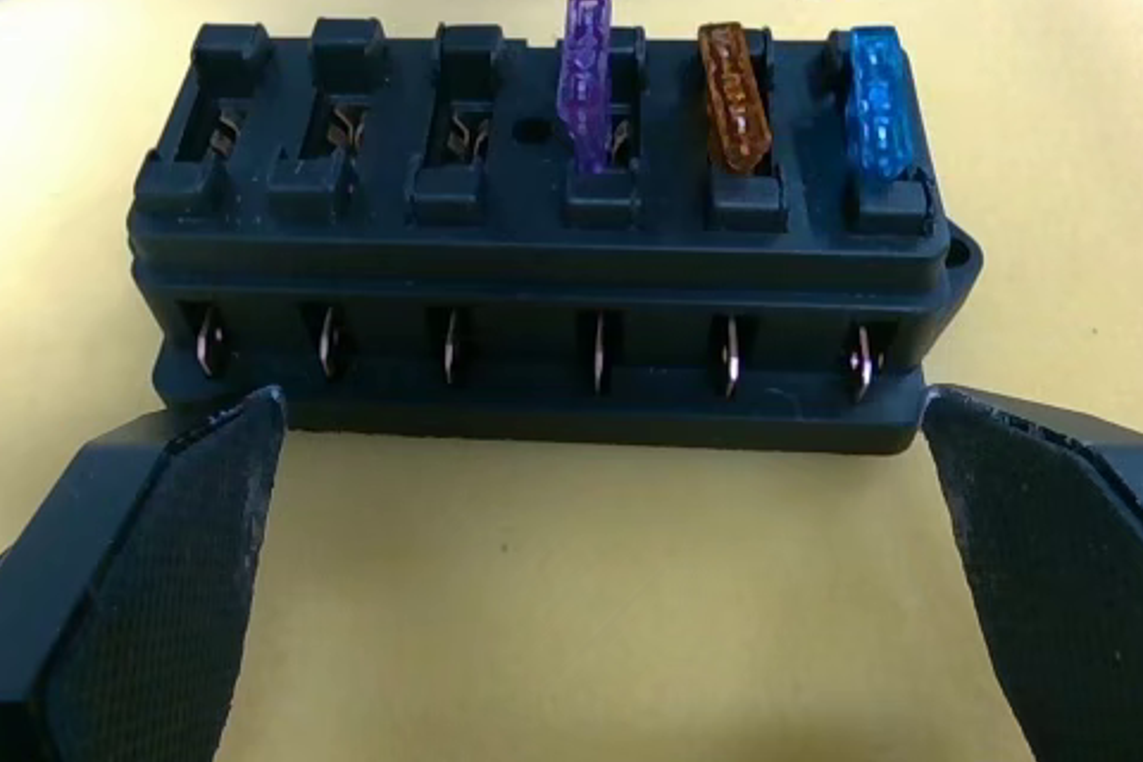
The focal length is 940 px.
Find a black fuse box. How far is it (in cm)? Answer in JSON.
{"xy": [370, 232], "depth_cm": 10.2}
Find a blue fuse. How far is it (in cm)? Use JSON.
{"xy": [879, 129], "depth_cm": 9.8}
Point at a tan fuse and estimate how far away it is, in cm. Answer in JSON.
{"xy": [736, 113], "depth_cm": 10.0}
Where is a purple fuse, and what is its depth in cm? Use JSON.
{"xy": [589, 13], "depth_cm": 10.8}
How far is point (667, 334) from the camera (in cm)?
10.5
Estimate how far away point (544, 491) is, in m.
0.115
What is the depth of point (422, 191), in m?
0.100
